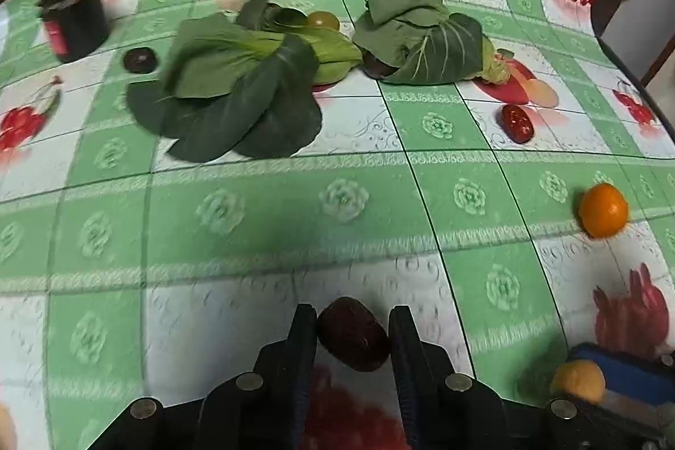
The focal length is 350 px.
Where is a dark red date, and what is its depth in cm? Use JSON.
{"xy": [354, 343], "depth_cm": 11.0}
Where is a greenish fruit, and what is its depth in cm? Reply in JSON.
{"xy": [324, 20], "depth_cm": 21.0}
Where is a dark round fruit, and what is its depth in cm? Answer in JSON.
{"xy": [139, 60], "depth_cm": 18.7}
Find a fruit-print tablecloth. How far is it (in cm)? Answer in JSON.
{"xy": [241, 214], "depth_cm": 15.8}
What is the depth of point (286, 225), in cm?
15.9
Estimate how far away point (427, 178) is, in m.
0.183
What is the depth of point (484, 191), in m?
0.186
